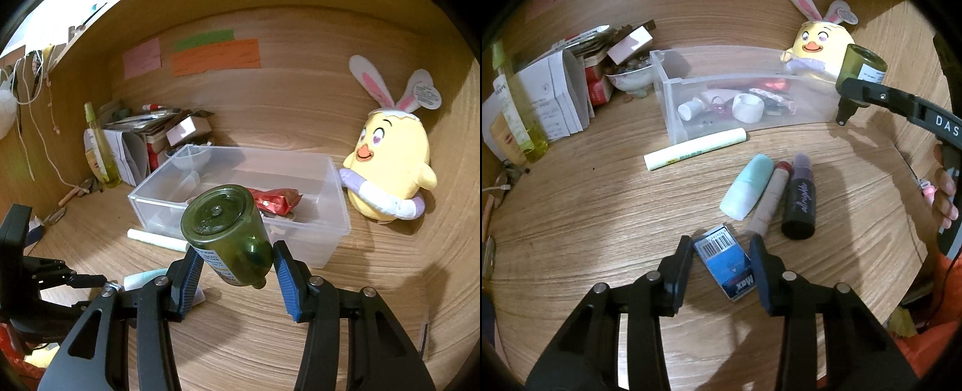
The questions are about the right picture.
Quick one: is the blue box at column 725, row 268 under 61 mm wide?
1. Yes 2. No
1.
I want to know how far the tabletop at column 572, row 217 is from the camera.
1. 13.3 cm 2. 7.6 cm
1.
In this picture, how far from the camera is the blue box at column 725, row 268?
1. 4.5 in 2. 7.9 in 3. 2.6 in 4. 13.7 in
1.
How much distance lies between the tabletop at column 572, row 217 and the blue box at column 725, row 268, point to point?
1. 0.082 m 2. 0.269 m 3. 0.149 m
3.
